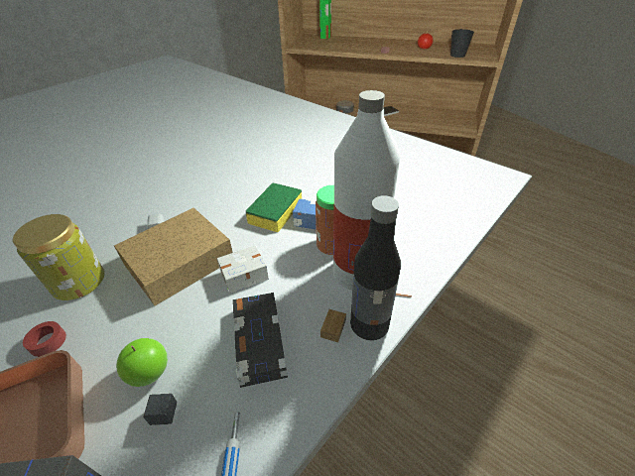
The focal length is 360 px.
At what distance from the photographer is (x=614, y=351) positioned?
1.451 metres

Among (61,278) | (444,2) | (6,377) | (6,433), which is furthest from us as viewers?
(444,2)

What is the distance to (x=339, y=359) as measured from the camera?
20.40 inches

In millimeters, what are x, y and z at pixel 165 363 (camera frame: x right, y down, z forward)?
(-205, 169, 489)

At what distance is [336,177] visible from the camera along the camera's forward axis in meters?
0.491

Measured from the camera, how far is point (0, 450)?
436mm

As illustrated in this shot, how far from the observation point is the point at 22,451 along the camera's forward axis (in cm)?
43.5

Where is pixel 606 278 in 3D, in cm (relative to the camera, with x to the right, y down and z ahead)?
(138.1, 19.2, 173.3)

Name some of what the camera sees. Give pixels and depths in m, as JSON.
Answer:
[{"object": "cube", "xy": [160, 409], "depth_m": 0.444}, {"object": "sponge", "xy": [273, 207], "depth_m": 0.728}, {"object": "jar", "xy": [59, 256], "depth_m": 0.547}, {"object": "box", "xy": [258, 340], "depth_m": 0.512}]

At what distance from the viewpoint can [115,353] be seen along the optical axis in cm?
53.3

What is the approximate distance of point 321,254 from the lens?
2.218 ft

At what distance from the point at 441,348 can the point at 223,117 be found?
119.7cm

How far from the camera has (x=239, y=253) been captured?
2.069ft

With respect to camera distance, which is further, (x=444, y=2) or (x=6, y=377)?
(x=444, y=2)

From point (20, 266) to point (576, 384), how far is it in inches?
68.40

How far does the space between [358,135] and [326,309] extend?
0.917 ft

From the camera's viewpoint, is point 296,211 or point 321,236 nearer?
point 321,236

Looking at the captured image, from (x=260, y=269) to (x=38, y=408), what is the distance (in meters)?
0.345
